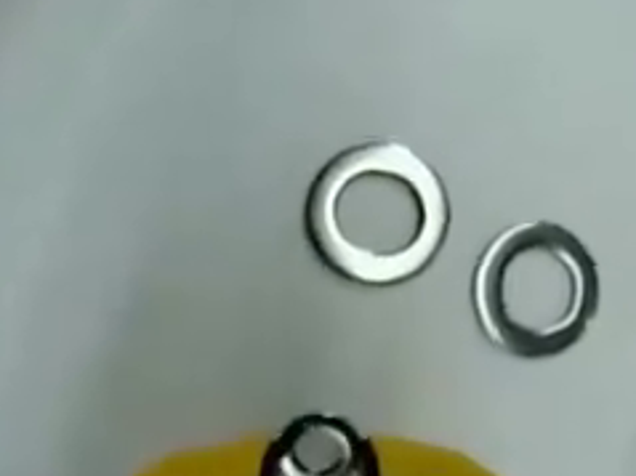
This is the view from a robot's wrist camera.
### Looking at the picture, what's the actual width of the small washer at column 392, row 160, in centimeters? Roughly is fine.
4

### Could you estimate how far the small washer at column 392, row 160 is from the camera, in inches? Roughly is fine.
6

